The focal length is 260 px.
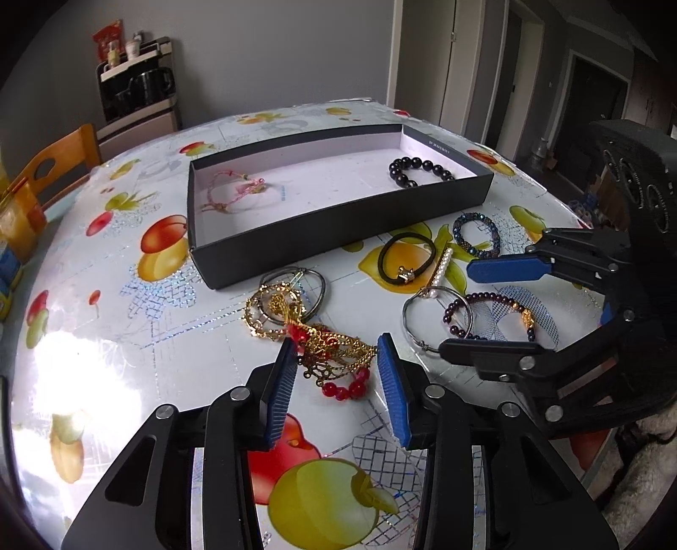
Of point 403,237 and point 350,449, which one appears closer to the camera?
point 350,449

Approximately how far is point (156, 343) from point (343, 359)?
0.126 m

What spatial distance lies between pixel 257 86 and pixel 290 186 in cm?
128.0

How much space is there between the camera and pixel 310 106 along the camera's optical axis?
0.548m

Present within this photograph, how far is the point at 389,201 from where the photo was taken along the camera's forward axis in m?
0.189

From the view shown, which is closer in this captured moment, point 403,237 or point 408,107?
point 403,237

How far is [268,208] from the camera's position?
0.233 metres

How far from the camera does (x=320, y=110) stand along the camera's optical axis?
0.519 meters

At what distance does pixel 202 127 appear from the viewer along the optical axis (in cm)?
46.8

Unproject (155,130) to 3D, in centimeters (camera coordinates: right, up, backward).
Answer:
(-72.0, 58.6, -70.5)

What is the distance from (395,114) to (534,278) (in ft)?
1.838

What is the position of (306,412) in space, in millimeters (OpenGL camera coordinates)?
(-17, -68, -122)

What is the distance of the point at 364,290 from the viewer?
17.6 cm

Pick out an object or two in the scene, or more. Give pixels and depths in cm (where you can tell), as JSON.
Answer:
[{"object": "black tray", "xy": [339, 229], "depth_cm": 18.7}, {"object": "gold-and-red necklace", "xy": [330, 347]}]

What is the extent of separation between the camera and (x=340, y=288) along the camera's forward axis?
177 millimetres

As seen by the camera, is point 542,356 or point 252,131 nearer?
point 542,356

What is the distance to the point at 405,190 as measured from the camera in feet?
0.618

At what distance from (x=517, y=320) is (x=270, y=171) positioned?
0.294 meters
